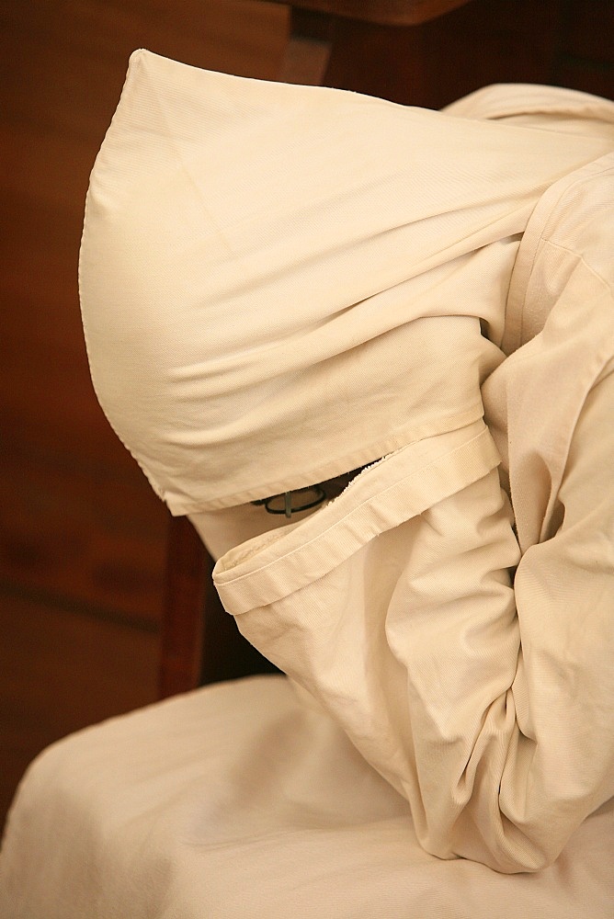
the eyeglasses at pixel (293, 501) distance from the point at (443, 333): 17 cm
the eyeglasses distance to camera: 101 cm
3D distance between the point at (370, 725) and the point at (204, 744): 21 cm
the point at (204, 744) or the point at (443, 333) farther away: The point at (204, 744)
